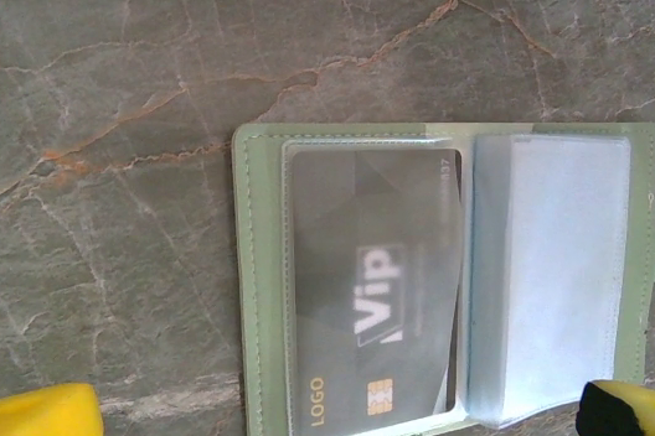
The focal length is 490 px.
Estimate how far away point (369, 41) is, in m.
0.14
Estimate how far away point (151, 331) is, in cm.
13.2
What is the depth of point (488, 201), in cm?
15.0
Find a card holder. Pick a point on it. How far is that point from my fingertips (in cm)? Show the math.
Where the fingertips would meet: pixel (336, 407), depth ≈ 9.4 cm
Card holder: pixel (259, 300), depth ≈ 13.6 cm
Forward = object depth - fingertip depth = 13.6 - 9.4 = 4.2 cm
Right of the fingertips ≈ -2.1 cm
Down from the fingertips ≈ -1.4 cm
Total distance = √(forward² + right² + down²) = √(4.2² + (-2.1)² + (-1.4)²) = 4.9 cm
